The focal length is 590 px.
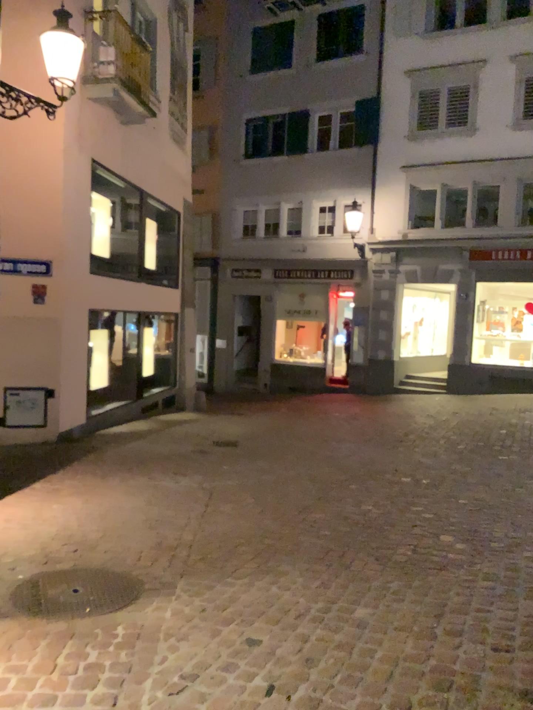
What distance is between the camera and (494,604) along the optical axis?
2.82m

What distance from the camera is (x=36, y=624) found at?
110 inches

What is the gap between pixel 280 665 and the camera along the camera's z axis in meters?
2.41

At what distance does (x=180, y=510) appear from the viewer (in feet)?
15.6

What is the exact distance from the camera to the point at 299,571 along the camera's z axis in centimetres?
340

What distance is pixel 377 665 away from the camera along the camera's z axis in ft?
7.73

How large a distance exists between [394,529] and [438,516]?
0.44m

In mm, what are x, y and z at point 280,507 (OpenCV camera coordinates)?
(121, 1294, 4789)

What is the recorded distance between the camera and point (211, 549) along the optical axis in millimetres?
3852

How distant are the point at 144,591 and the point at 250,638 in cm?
81

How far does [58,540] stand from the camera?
156 inches

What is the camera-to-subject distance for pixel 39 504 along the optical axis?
4.75 metres

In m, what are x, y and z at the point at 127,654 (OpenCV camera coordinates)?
(-0.59, 1.32, 2.54)

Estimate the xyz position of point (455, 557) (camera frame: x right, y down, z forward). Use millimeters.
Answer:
(1106, 1226, 3461)
